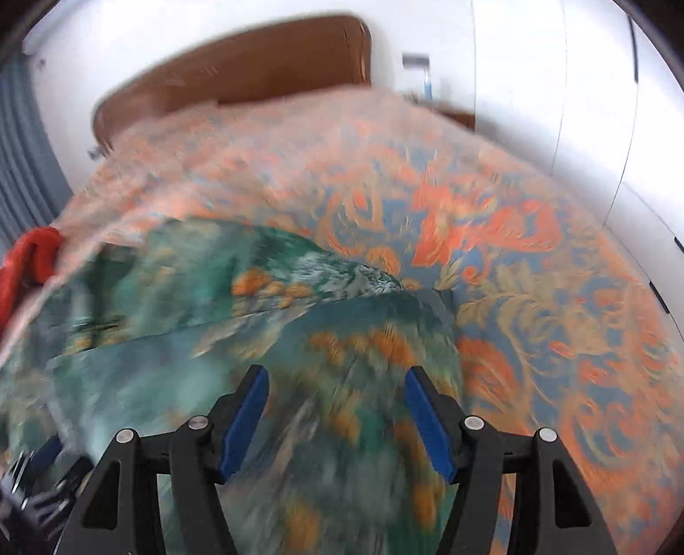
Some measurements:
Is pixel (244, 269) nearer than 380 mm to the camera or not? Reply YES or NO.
YES
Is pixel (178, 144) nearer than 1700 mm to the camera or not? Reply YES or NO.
YES
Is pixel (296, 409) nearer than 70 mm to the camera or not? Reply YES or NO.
NO
